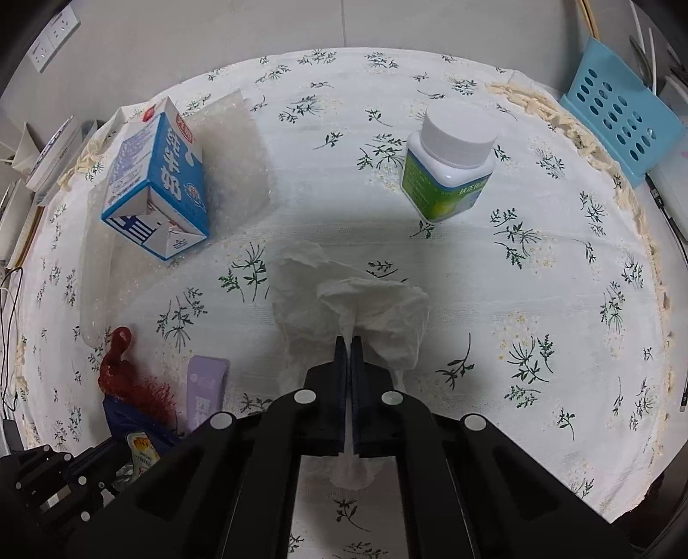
<question>Which sits further from the lens, the spot at pixel <511, 194> or the spot at pixel <225, 154>?</question>
<answer>The spot at pixel <225, 154></answer>
<question>Depth reading at the spot at pixel <440, 351>?</question>
<answer>Roughly 13.2 cm</answer>
<question>Report the depth value at the spot at pixel <278, 215>.</question>
<answer>Roughly 16.4 cm</answer>
<question>Not the pixel distance, the real one: how far is the spot at pixel <440, 351> from the spot at pixel <131, 185>?</question>
<answer>Roughly 18.6 cm</answer>
<question>Please estimate how far the spot at pixel <278, 215> lies from the spot at pixel <155, 406>.</question>
<answer>Roughly 14.9 cm</answer>
<question>how far between the spot at pixel <507, 430> and the spot at pixel <225, 154></question>
<answer>Roughly 28.4 cm</answer>
<question>Is the distance from the camera to the spot at pixel <131, 185> smaller than the distance from the camera to the spot at pixel <155, 406>? Write 1 for yes and 0 for no.</question>
<answer>1</answer>
<question>What's the range from the camera to the spot at pixel <507, 430>?</question>
<answer>Roughly 11.4 cm</answer>
